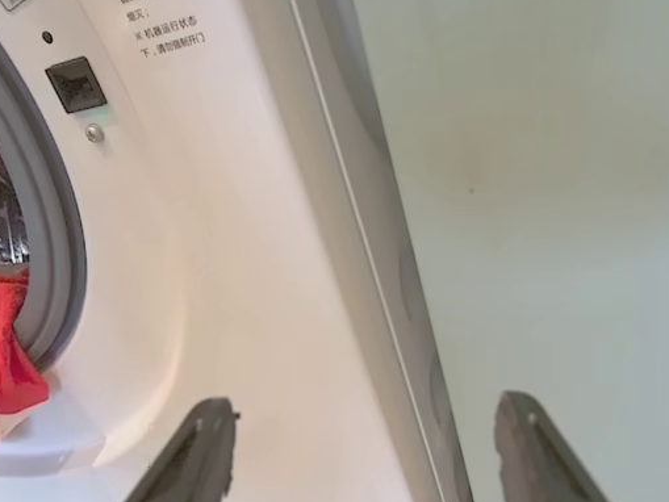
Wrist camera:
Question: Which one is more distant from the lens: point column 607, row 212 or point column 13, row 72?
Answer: point column 13, row 72

